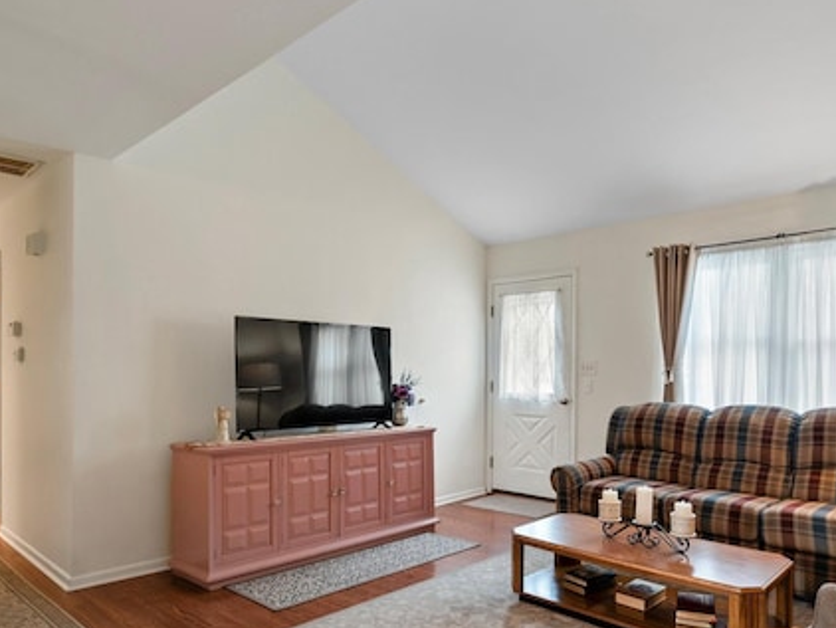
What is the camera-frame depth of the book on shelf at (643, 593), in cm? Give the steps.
Edge pixels: (616, 588), (663, 601)
True size across the line of sight ≈ 22.8 cm
Size in pixels = √((663 − 616)² + (601 − 588)²) = 49 px
Focal length ≈ 600 px
Distance = focal length × true size / size in pixels = 600 × 22.8 / 49 = 279.2 cm
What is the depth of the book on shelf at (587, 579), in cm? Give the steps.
Edge pixels: (560, 578), (615, 578)
True size across the line of sight ≈ 28.3 cm
Size in pixels = 615 − 560 = 55 px
Distance = focal length × true size / size in pixels = 600 × 28.3 / 55 = 308.7 cm
